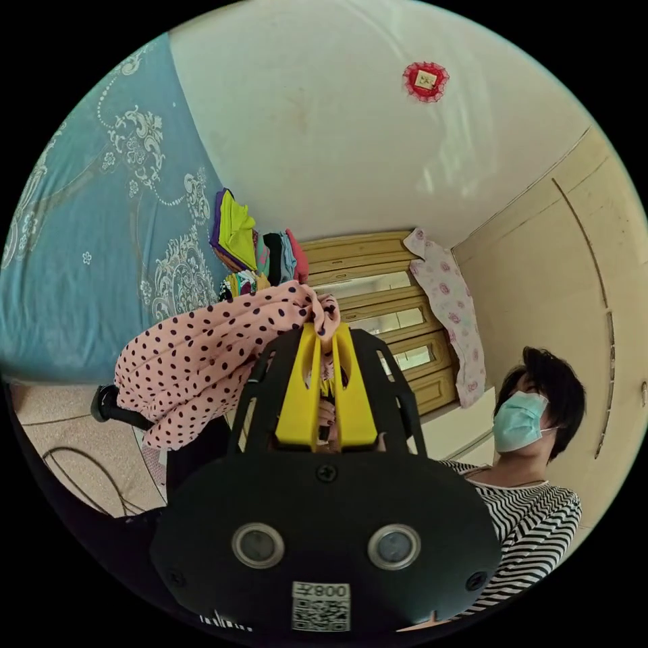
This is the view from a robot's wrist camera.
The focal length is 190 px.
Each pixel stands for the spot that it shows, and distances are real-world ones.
| Euclidean distance the point at <309, 221> to the point at <176, 283> | 1.39 m |
| viewer distance to the point at <381, 218> | 1.67 m |
| proximity winner the point at <176, 283> vs the point at <273, 239> | The point at <176, 283> |
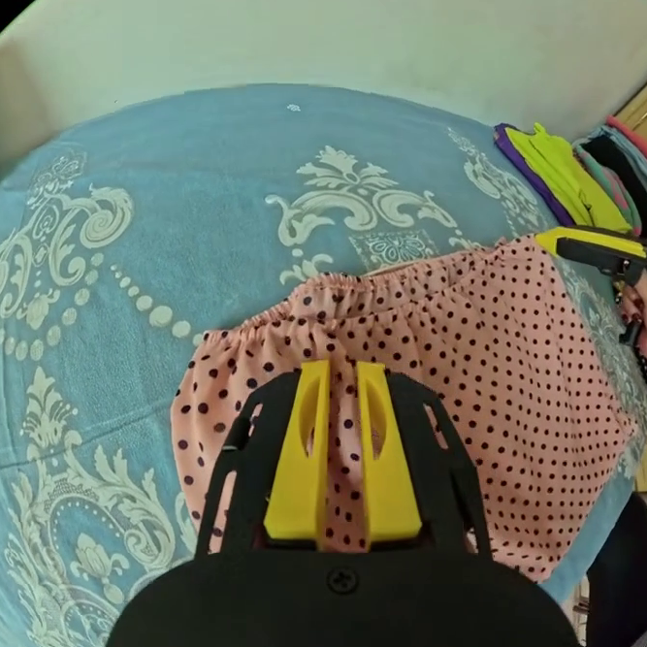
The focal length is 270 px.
| Euclidean distance the point at <159, 204> to the point at <155, 216> | 0.02 m |
| viewer distance to the point at <136, 579> | 0.12 m |
| proximity winner the point at <408, 525> vs the point at <159, 204> | The point at <408, 525> |
